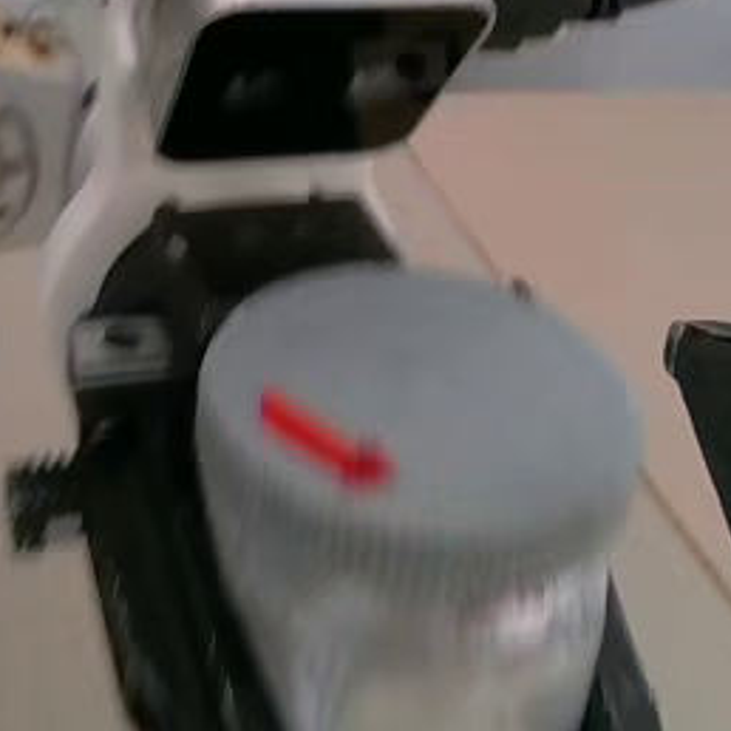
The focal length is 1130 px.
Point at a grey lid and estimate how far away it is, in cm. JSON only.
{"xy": [505, 426], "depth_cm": 10.8}
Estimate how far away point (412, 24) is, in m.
0.14
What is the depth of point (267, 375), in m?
0.12
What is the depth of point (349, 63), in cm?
14.0
